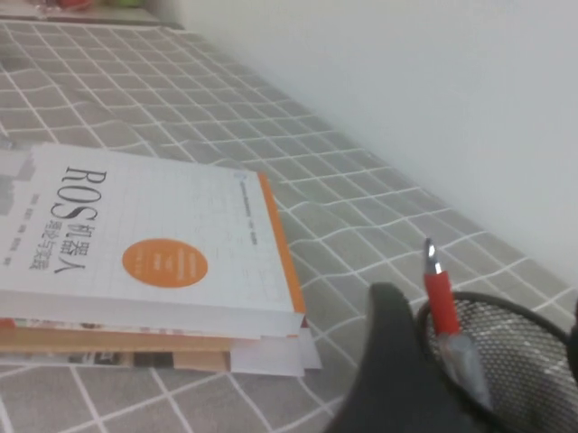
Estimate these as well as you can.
1. I want to know how far the spot at (332,339) is from the spot at (148,186). I need it in millimetres.
173mm
2. Tell me the distance from the viewpoint to the spot at (455,229). I need it in millimetres.
550mm
3. How far do you reckon the spot at (302,47) is from the spot at (148,184), in millimetres?
413mm
